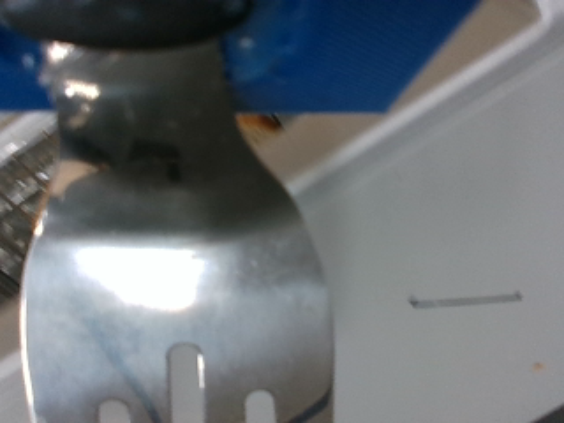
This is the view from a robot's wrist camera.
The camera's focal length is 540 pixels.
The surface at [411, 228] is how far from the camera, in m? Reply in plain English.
The surface at [411, 228] appears at a camera distance of 0.175 m.
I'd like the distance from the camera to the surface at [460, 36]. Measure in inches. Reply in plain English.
The camera sees the surface at [460, 36] at a depth of 6.3 in.
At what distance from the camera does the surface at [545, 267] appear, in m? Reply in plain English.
The distance between the lens and the surface at [545, 267] is 0.199 m.
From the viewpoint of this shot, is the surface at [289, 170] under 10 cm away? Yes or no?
No.
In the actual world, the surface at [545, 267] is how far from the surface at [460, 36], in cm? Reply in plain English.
A straight line from the surface at [545, 267] to the surface at [460, 36] would be 9.2 cm long.
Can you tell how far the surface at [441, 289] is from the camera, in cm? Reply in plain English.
Along the camera's viewing axis, the surface at [441, 289] is 19.2 cm out.
